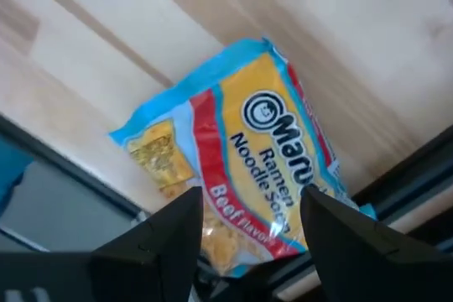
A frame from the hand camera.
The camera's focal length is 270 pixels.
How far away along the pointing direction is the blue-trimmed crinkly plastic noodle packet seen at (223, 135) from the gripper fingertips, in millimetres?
Around 46 mm forward.

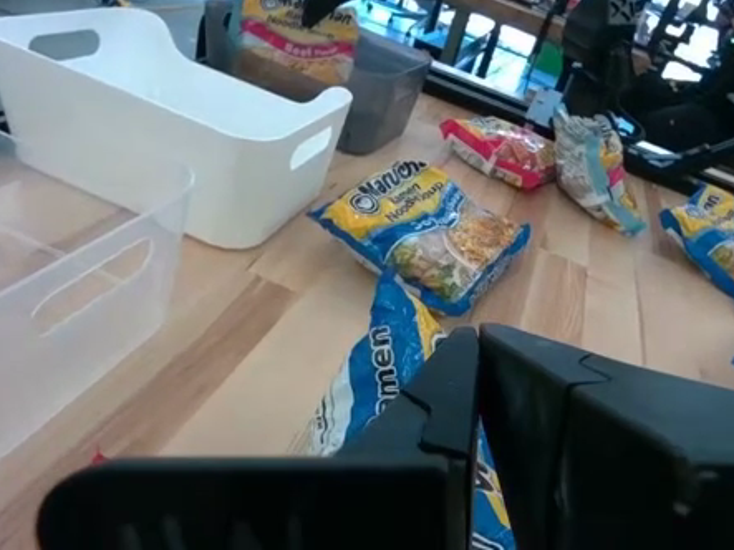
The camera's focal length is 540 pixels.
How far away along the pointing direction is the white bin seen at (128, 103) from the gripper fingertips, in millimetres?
Around 210 mm forward.

